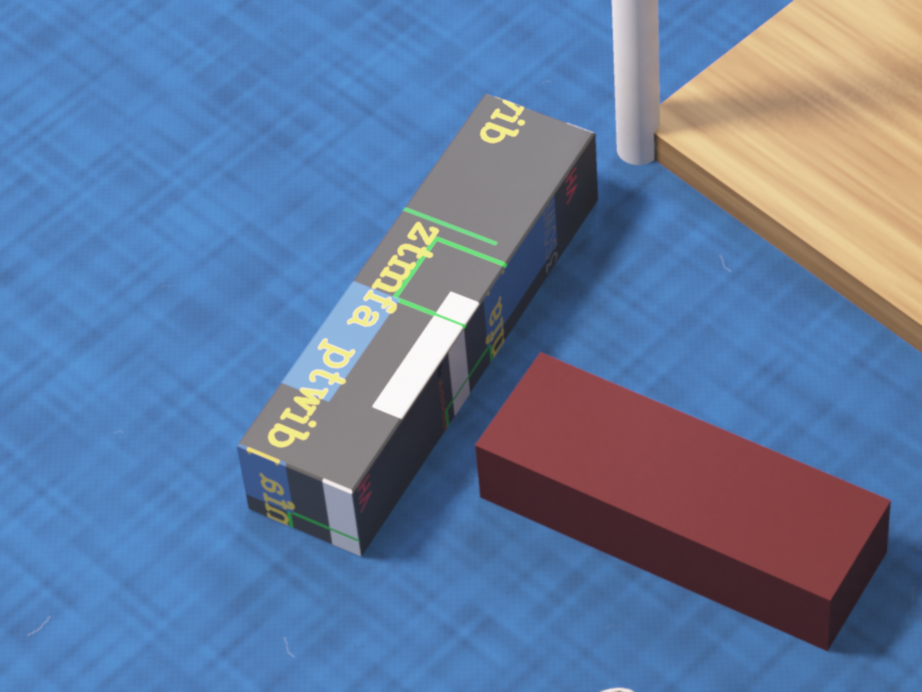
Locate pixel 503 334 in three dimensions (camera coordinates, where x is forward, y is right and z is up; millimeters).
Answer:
(1165, 15, 4)

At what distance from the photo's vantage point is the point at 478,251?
1.146 m

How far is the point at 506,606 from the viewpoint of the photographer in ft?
3.610

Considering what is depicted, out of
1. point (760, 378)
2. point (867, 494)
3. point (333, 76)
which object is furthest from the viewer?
point (333, 76)

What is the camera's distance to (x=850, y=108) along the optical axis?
120.8 cm

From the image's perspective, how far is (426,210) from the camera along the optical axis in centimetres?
115.9

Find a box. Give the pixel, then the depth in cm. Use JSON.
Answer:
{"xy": [419, 324], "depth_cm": 112.7}

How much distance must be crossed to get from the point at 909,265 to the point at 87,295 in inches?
11.67

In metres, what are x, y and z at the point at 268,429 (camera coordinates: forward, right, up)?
(1.104, -0.065, -0.028)

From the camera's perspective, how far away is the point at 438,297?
1.134 m

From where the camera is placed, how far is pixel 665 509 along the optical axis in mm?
1084

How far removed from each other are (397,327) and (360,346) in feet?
0.048

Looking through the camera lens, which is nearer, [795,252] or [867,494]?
[867,494]

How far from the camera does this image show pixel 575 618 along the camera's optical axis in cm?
109.6

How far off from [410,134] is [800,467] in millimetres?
228

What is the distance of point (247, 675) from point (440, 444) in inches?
4.41

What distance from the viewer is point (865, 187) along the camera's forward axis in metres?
1.184

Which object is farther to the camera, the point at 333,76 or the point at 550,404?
the point at 333,76
